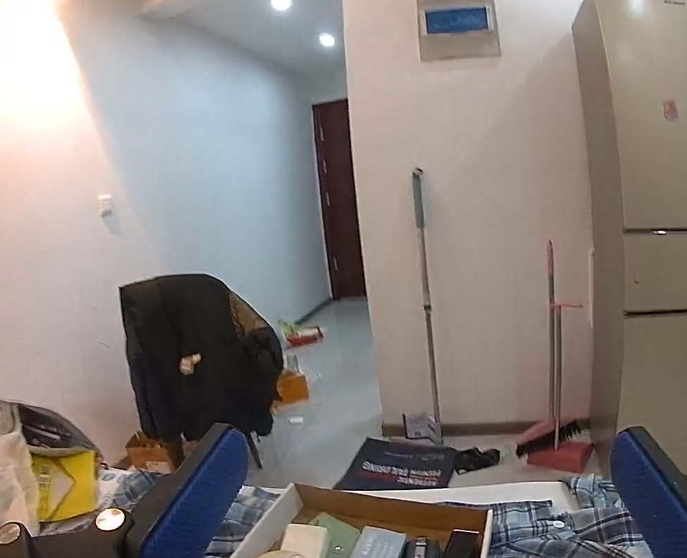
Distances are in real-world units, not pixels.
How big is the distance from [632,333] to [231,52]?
330.2cm

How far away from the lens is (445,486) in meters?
1.48

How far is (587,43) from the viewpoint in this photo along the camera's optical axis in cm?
111.1

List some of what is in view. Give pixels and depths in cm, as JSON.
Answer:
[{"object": "white block", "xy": [306, 538], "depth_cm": 39.9}, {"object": "shallow cardboard box", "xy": [393, 508], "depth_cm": 42.7}, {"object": "grey-blue case", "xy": [376, 552], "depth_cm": 37.3}, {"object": "black jacket", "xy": [197, 354], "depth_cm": 155.0}, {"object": "tall fridge", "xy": [671, 222], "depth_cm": 95.7}]

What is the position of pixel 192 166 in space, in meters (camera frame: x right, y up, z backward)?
(-1.023, 0.742, -2.669)

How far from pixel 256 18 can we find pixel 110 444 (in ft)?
9.14

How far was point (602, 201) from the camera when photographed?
125.5 cm

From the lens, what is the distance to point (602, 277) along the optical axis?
4.357 feet

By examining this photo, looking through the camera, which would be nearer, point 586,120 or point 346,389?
point 586,120

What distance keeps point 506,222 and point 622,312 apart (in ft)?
2.08

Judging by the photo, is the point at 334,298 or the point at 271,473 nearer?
the point at 271,473

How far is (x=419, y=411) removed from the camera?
186.4 centimetres

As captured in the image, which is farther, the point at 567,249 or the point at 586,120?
the point at 567,249

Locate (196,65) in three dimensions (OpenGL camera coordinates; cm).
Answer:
(-108.9, 147.9, -263.5)

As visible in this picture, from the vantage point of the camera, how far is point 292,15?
2649mm

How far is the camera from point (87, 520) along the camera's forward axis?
43.8cm

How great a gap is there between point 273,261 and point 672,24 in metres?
3.32

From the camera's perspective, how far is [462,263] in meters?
1.67
